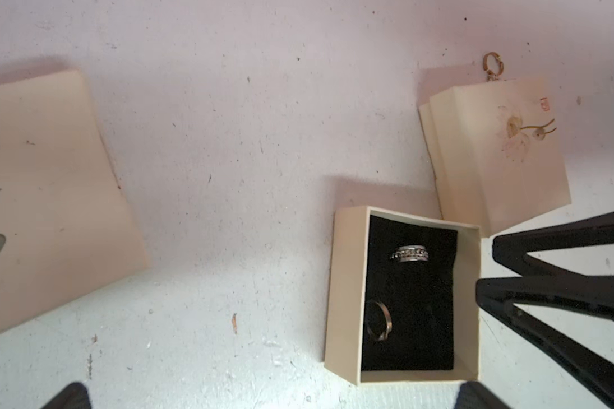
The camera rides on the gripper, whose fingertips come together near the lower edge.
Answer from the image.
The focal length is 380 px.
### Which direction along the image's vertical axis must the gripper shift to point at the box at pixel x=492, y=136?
up

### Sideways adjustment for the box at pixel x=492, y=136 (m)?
right: 0.135 m

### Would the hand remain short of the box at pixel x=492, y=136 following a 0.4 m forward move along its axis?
nope

